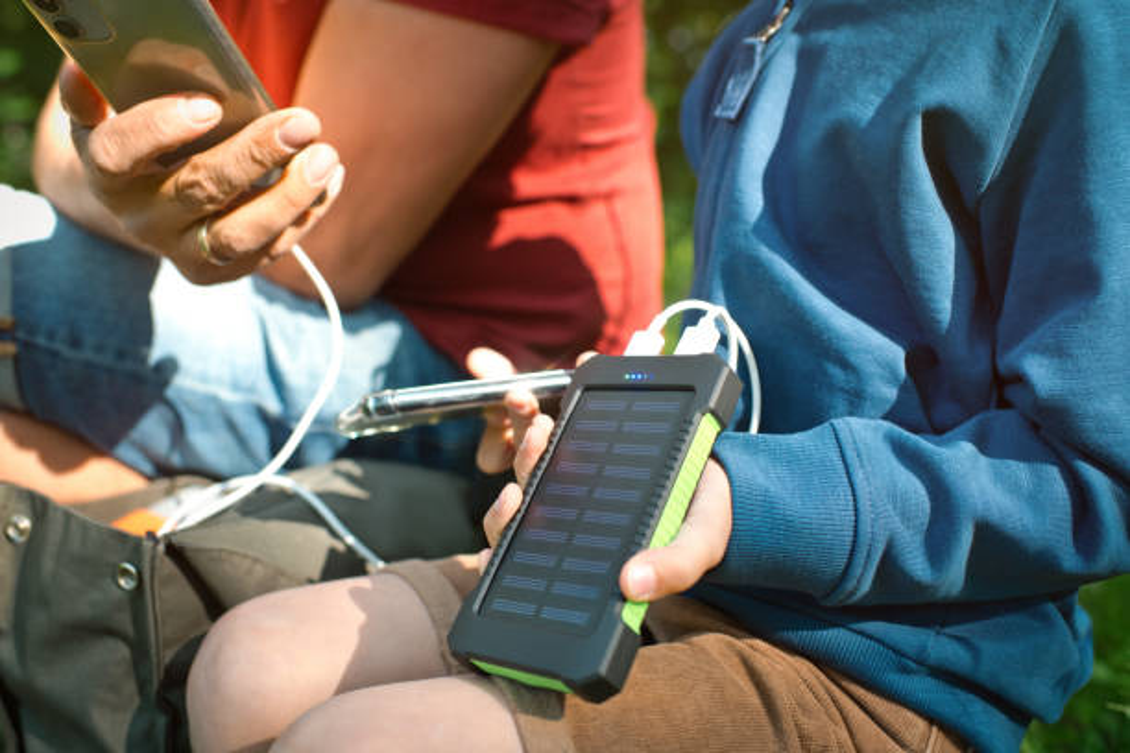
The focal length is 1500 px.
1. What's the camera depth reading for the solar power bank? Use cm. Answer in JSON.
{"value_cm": 53.4}
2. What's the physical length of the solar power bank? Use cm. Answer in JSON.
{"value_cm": 12.8}
